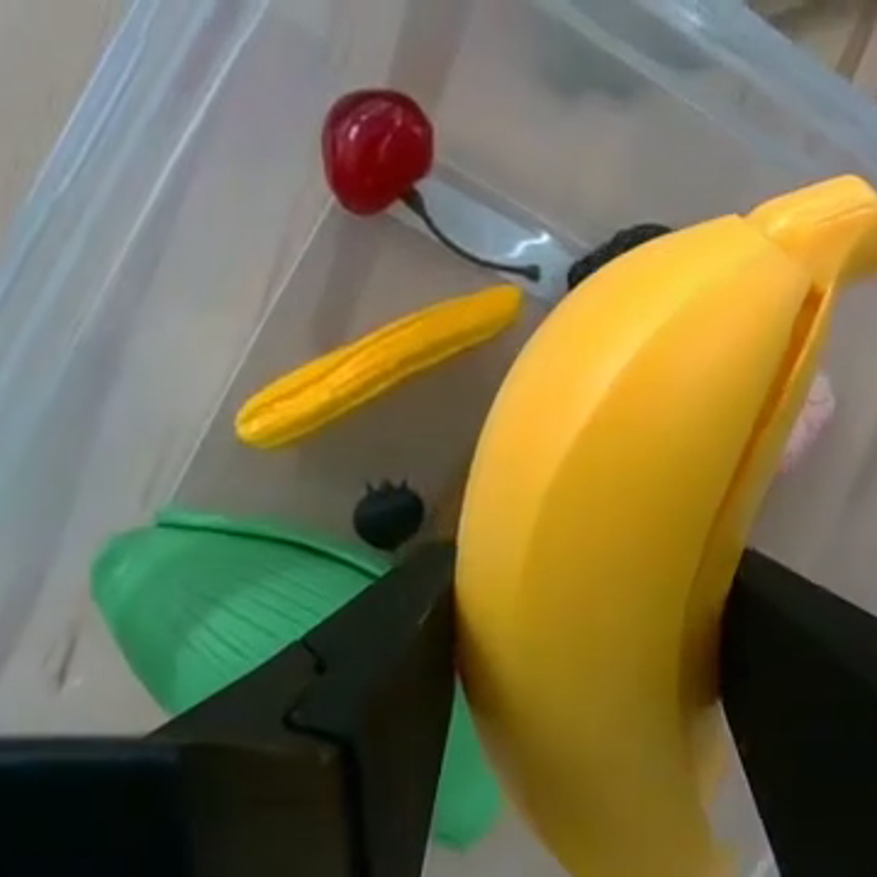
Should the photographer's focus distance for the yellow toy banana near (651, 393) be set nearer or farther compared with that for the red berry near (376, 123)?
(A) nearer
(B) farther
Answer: (A) nearer
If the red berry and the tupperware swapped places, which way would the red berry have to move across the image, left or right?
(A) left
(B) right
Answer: (B) right
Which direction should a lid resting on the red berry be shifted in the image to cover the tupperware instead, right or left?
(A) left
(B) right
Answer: (B) right
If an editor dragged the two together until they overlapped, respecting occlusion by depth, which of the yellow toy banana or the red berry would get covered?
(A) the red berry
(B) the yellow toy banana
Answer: (A) the red berry
